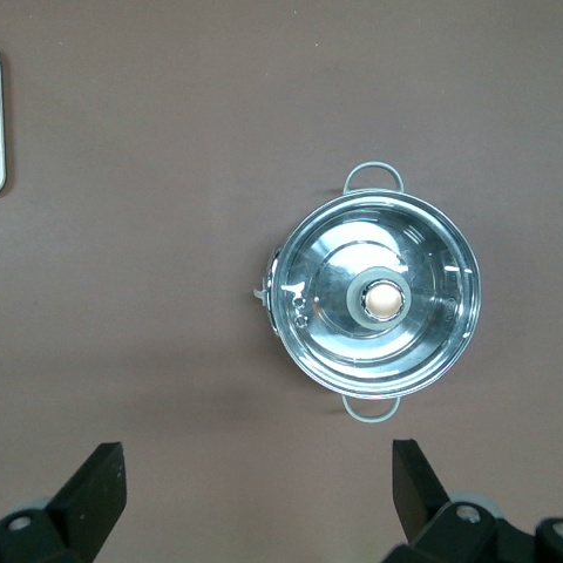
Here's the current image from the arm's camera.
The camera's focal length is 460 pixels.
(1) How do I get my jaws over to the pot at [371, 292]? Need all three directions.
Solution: 99mm right, 14mm up, 314mm forward.
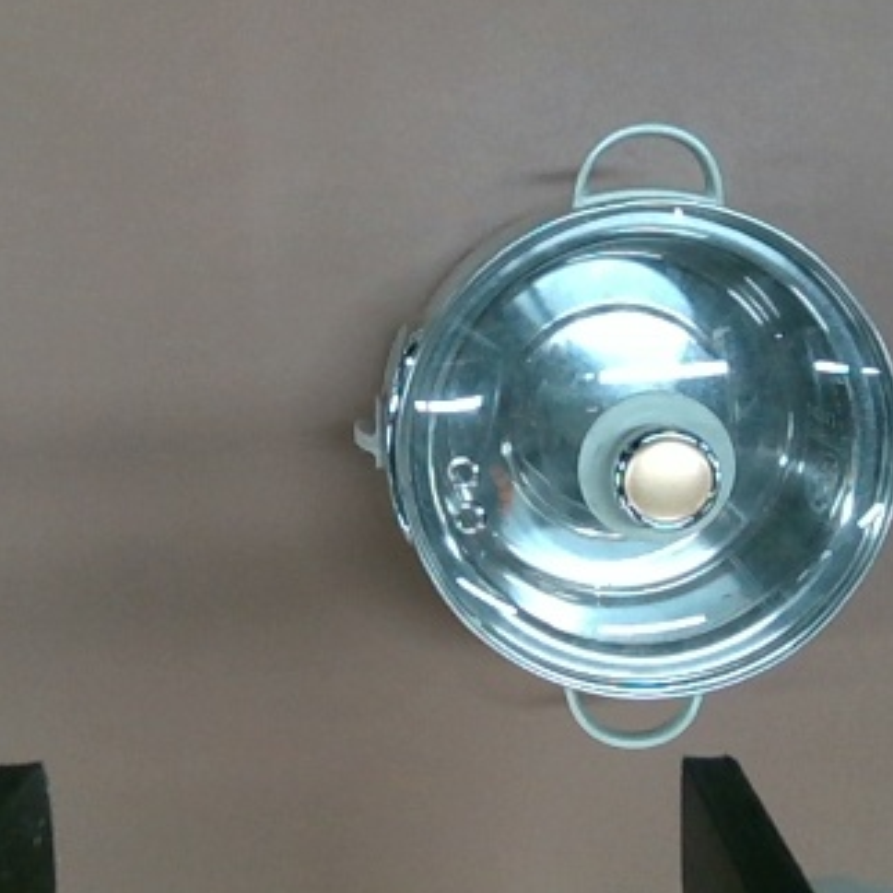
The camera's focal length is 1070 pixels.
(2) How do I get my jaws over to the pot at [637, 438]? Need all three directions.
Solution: 100mm right, 3mm up, 303mm forward.
